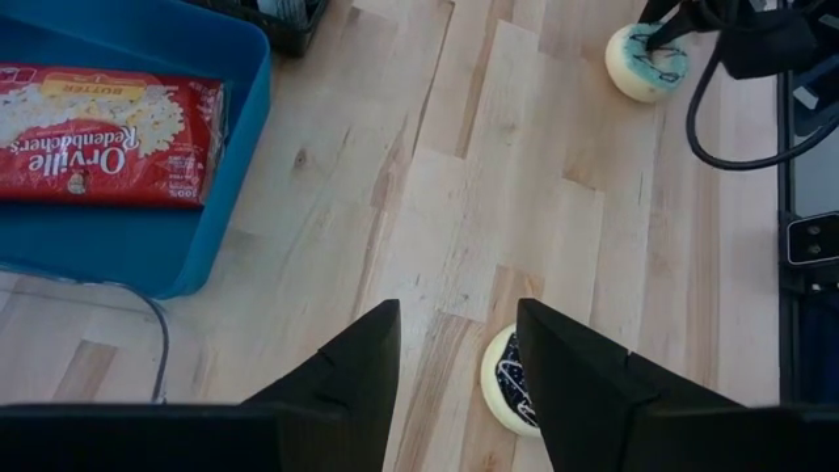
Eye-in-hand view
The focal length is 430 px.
To line up with the red popcorn bag at column 112, row 133, the gripper must shift left.
Seen from the camera, the red popcorn bag at column 112, row 133 lies at a depth of 278 millimeters.
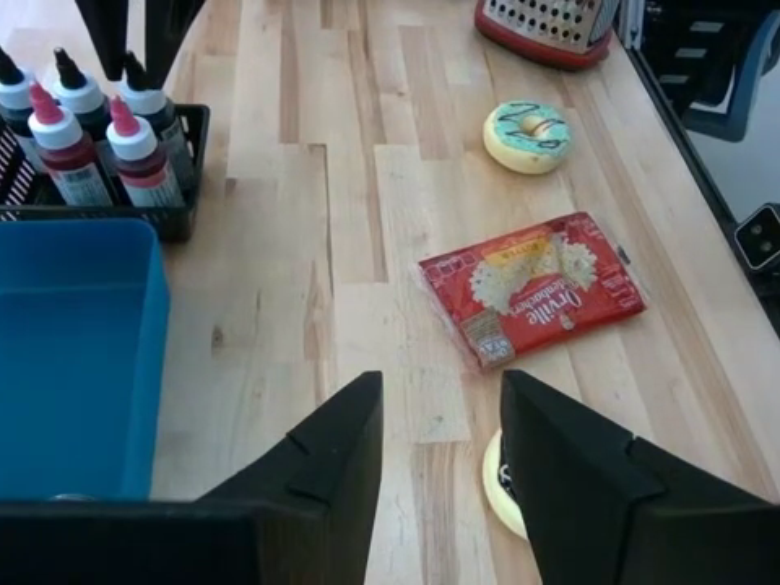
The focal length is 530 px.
To line up with the small dark bottle at column 150, row 103, the gripper must shift left.
Seen from the camera, the small dark bottle at column 150, row 103 lies at a depth of 358 millimeters.
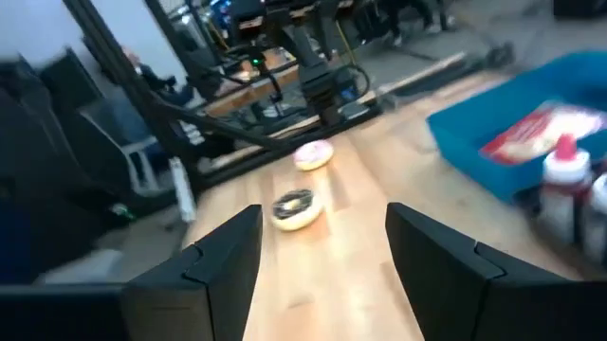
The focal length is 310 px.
To line up with the donut at column 298, row 206, the gripper must shift left.
Seen from the camera, the donut at column 298, row 206 lies at a depth of 484 millimeters.
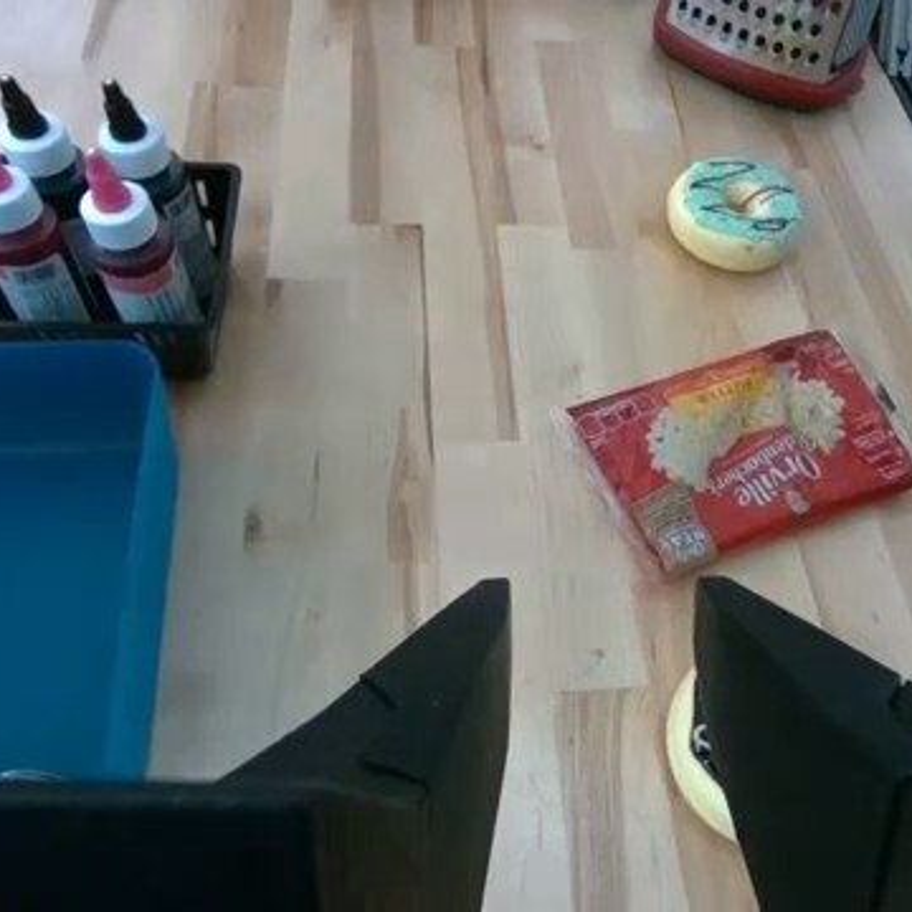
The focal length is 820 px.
To line up with the small dark bottle at column 140, row 155, the gripper must shift left.
Seen from the camera, the small dark bottle at column 140, row 155 lies at a depth of 357 millimeters.
